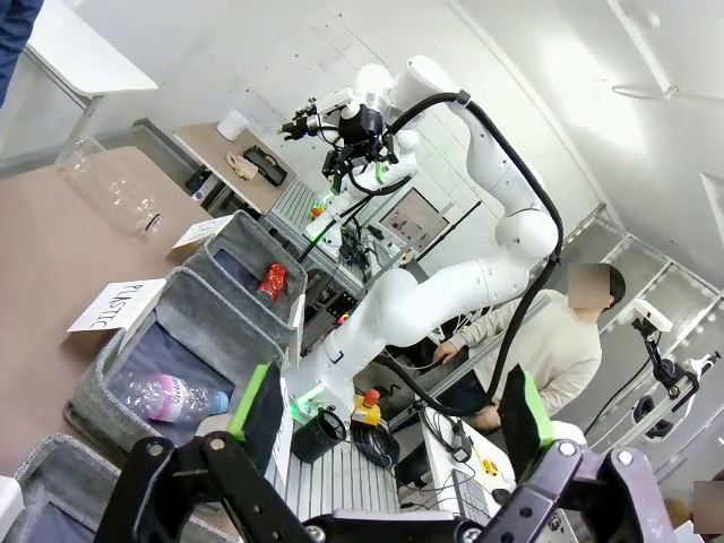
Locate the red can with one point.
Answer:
[273, 279]

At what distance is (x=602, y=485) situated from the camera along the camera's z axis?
0.086m
